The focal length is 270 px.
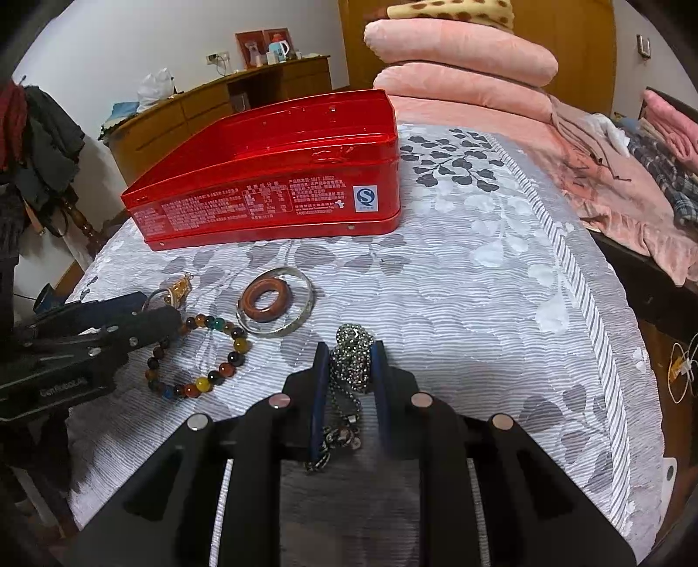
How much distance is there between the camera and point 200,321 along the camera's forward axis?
149 mm

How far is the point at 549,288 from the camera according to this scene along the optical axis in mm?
136

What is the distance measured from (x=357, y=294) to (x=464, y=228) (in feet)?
0.316

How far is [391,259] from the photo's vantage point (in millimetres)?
167

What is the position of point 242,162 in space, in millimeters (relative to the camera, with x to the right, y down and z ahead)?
(-68, -78, 148)

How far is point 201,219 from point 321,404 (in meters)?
0.175

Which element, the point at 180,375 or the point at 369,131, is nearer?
the point at 180,375

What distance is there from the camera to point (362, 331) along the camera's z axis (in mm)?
130

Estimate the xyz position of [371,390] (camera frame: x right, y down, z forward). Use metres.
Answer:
(0.010, 0.046, 0.114)

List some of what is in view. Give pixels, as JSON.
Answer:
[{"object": "bunched silver chain necklace", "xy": [351, 362]}]

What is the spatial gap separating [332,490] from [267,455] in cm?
5.4

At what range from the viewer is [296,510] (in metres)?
0.080

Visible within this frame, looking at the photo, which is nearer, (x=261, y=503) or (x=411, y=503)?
(x=261, y=503)

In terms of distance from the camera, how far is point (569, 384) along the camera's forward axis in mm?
96

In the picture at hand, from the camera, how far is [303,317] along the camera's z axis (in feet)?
0.472

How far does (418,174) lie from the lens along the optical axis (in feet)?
0.783

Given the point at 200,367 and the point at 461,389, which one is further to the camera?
the point at 200,367
